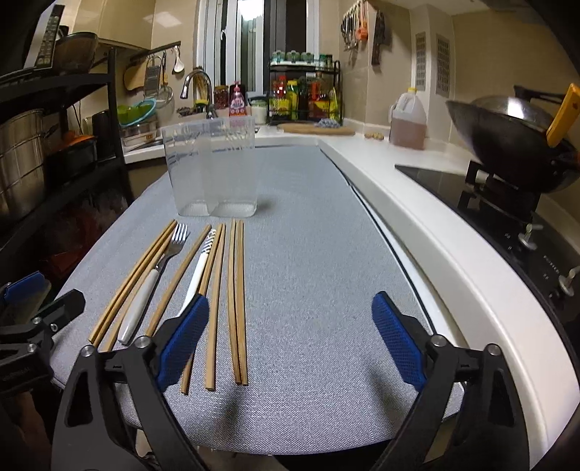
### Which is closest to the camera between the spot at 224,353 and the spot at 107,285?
the spot at 224,353

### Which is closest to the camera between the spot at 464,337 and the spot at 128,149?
the spot at 464,337

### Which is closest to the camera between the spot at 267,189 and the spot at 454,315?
the spot at 454,315

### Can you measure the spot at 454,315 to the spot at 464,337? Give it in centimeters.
2.5 centimetres

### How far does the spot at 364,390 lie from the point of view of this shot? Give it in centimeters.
13.0 centimetres

